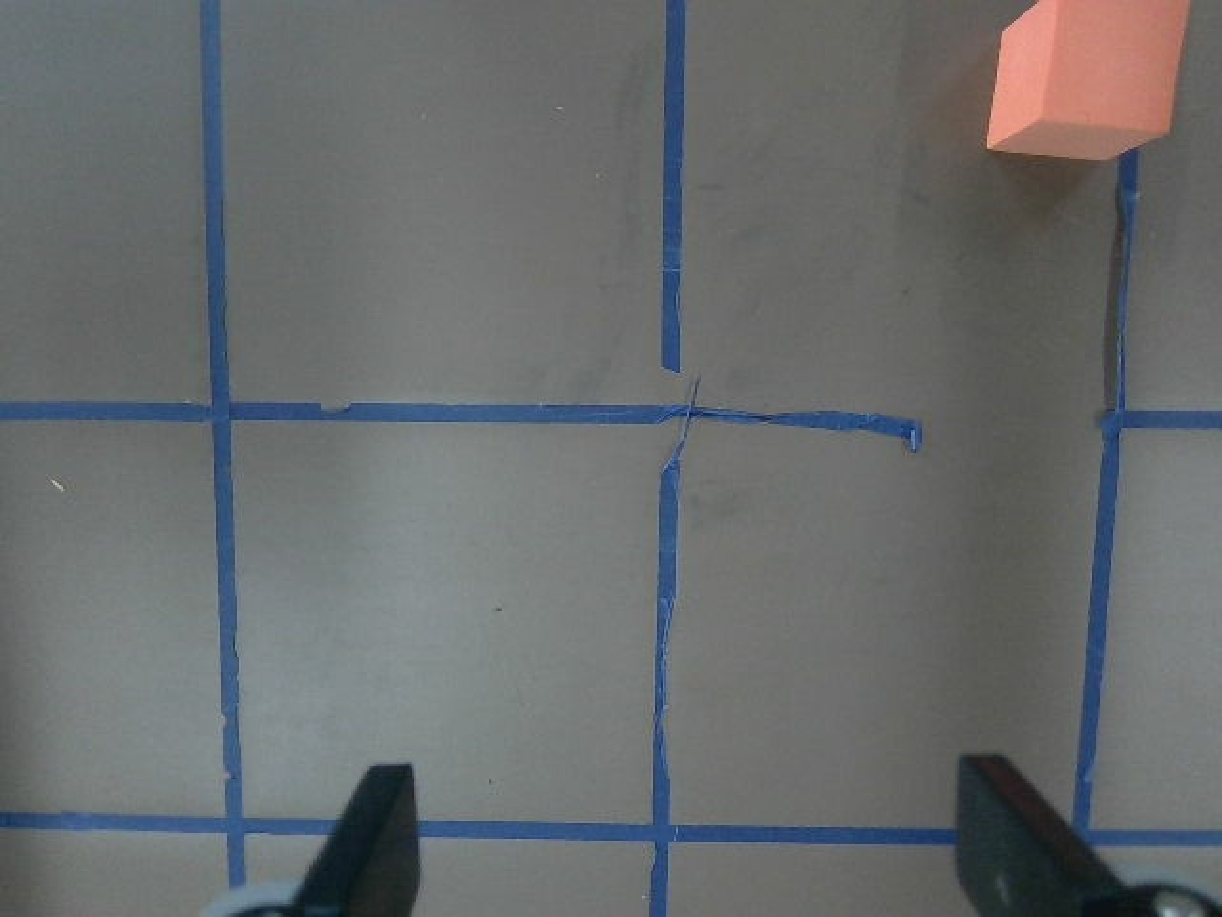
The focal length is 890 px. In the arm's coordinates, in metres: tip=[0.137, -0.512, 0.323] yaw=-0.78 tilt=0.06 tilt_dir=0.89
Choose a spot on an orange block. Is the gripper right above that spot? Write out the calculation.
Orange block: at (1089, 67)
Spot straight below the gripper: (646, 539)
Gap right in the image ~ 0.201 m
Gap up in the image ~ 0.220 m
Image right, in the arm's axes = (cos(yaw), sin(yaw)) = (cos(-0.78), sin(-0.78)) = (0.711, -0.703)
Image up, in the arm's axes = (-sin(yaw), cos(yaw)) = (0.703, 0.711)
Move = gap right * image right + gap up * image up = 0.201 * (0.711, -0.703) + 0.220 * (0.703, 0.711) = (0.298, 0.015) m
New position = tip + move = (0.137, -0.512) + (0.298, 0.015) = (0.435, -0.497) m
Distance to move = sqrt(0.298**2 + 0.015**2) = 0.298 m
Lined up (within 0.02 m)? 0.298 >= 0.02, so no
